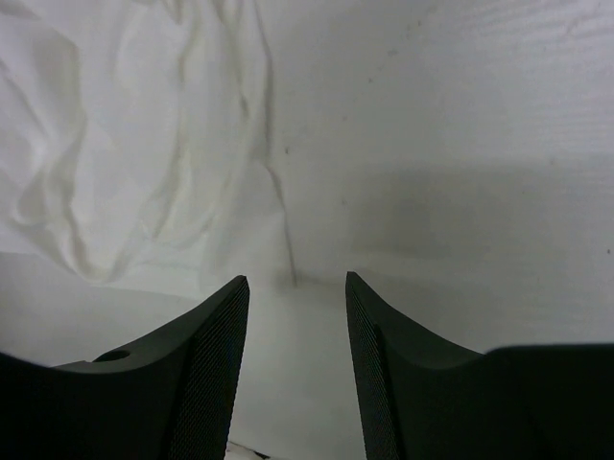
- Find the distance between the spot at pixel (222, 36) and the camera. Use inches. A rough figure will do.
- 7 in
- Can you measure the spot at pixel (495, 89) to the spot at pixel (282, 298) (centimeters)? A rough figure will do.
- 13 cm
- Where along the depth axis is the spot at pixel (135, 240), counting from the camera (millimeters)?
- 235 mm
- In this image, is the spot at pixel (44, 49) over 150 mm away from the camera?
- yes
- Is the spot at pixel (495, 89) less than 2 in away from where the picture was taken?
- no
